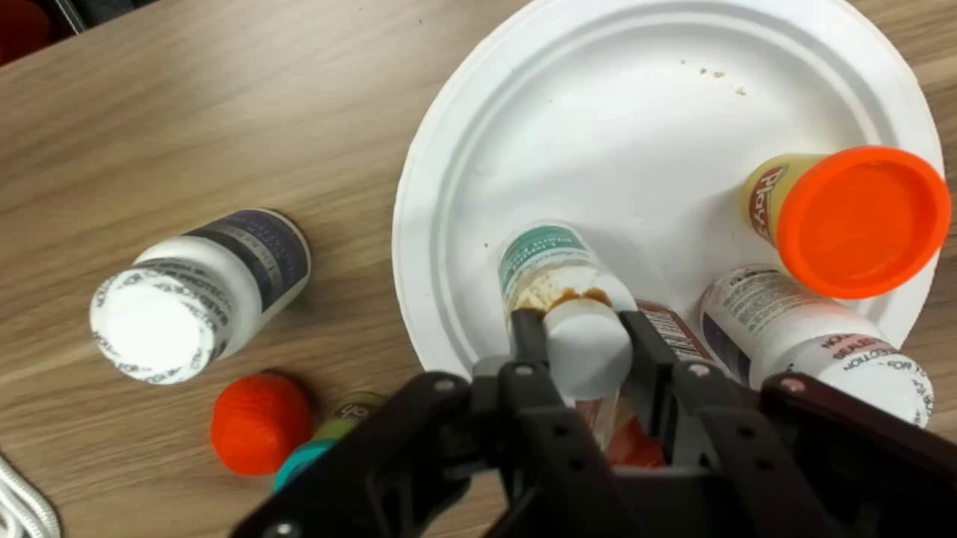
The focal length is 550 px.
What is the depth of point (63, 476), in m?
0.296
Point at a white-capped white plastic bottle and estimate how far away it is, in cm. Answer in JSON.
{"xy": [779, 329], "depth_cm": 18.7}
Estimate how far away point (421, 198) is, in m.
0.218
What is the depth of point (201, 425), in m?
0.281
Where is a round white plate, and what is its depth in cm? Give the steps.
Pixel: (613, 110)
Edges: (395, 211), (922, 96)
Size in pixels = sqrt((922 - 395)^2 + (211 - 96)^2) = 539 px
True size ≈ 20.2 cm
Distance from the camera = focal length * true size / size in pixels = 550 * 20.2 / 539 = 20.6 cm
